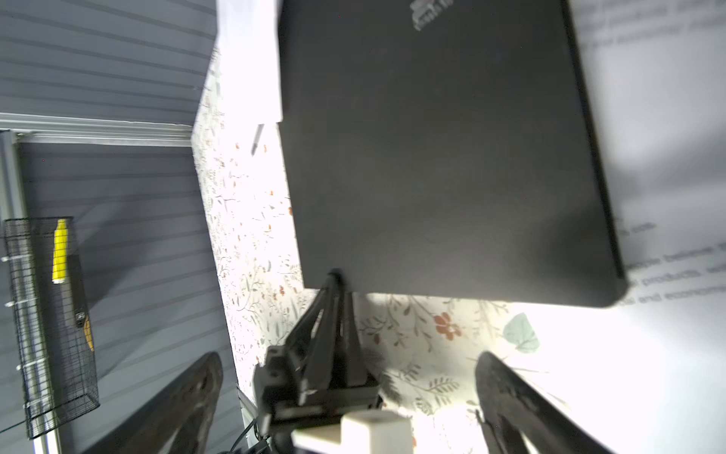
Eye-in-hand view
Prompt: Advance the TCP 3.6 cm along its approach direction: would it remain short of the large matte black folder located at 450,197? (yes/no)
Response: Yes.

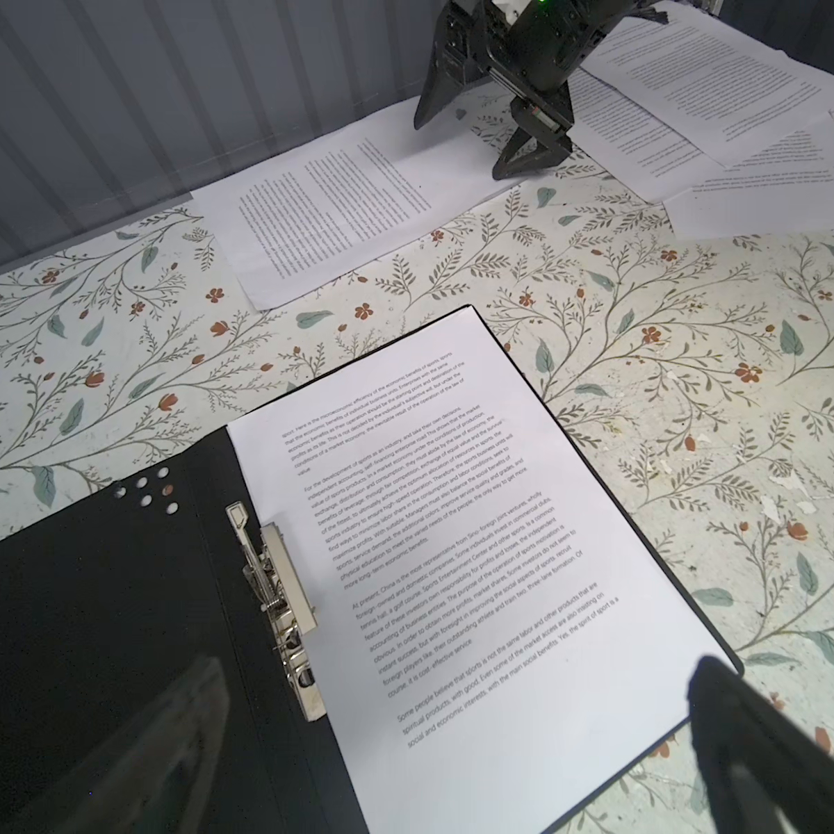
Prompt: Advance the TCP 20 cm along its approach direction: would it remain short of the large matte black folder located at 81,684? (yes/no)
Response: No.

